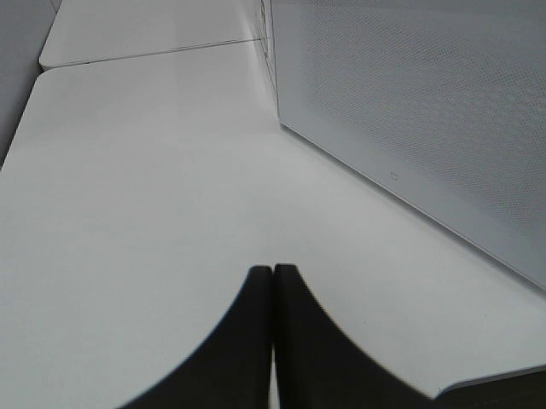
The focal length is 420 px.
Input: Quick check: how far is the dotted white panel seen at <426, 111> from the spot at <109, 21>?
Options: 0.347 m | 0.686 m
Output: 0.686 m
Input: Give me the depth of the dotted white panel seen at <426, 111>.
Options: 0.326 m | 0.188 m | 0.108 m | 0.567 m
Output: 0.326 m
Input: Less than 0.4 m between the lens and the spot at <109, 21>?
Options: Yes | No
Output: No
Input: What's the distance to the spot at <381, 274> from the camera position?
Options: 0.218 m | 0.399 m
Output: 0.399 m
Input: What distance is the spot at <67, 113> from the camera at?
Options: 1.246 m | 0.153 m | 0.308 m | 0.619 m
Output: 0.619 m
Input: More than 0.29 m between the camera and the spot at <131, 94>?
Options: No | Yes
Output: Yes
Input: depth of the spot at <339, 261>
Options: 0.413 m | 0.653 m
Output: 0.413 m
